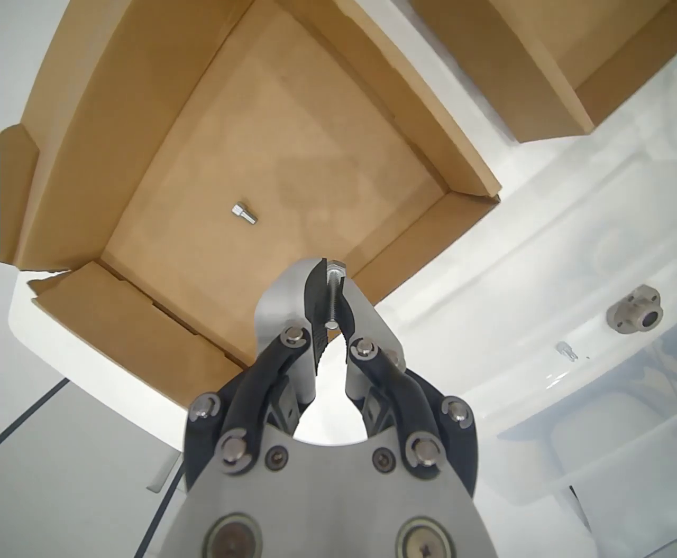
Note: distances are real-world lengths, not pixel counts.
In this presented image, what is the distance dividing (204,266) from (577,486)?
57.9 centimetres

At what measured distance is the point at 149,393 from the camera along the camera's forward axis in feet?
1.107

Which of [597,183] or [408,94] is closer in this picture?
[408,94]

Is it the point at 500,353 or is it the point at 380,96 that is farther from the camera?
the point at 500,353

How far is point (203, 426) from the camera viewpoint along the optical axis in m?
0.068

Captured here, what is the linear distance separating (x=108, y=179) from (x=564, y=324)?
0.456 meters

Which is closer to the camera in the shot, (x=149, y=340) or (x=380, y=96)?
(x=380, y=96)

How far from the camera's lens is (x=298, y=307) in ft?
0.349

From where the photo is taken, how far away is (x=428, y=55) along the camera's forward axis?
17.4 cm

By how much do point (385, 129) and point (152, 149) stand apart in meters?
0.195

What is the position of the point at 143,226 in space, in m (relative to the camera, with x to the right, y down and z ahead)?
(-0.183, -0.054, 0.241)

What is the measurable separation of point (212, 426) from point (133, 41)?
218 millimetres

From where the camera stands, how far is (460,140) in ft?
0.447

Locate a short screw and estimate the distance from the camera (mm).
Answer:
(244,212), 221 mm

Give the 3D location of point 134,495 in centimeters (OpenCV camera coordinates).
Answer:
(-44.9, 48.9, 52.9)

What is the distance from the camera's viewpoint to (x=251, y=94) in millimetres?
190

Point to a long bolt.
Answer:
[333, 295]

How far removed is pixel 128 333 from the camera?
24.1 cm

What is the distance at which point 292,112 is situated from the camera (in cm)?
19.3
